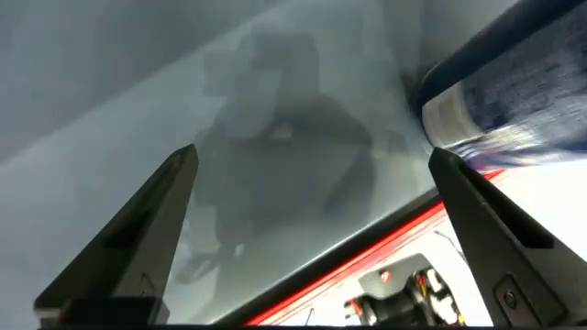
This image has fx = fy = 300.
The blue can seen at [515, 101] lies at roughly 4.0 in from the camera.
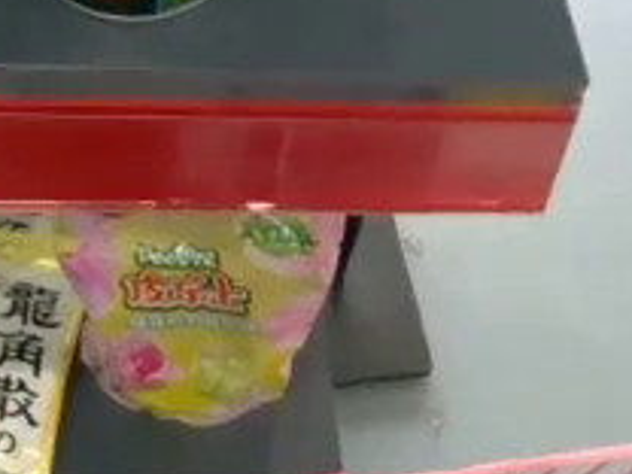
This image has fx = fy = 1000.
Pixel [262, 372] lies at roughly 26.1 in from the camera.
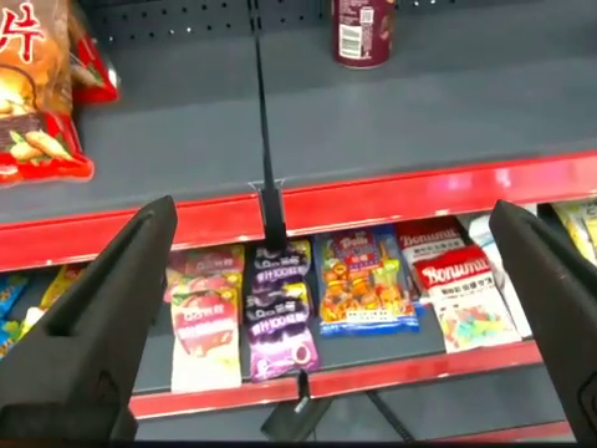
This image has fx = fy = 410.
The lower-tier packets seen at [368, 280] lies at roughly 27.6 in from the camera.
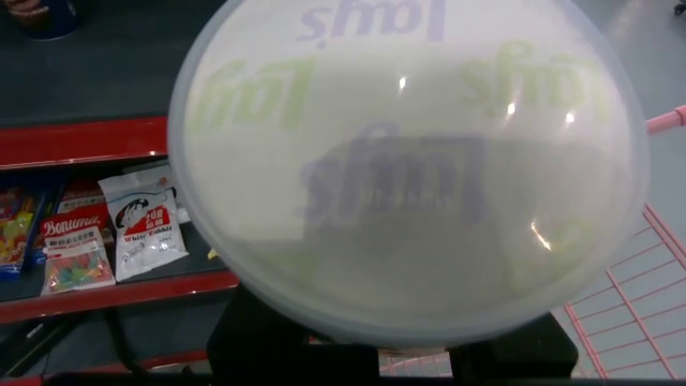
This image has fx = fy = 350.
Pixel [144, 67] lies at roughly 15.9 in from the camera.
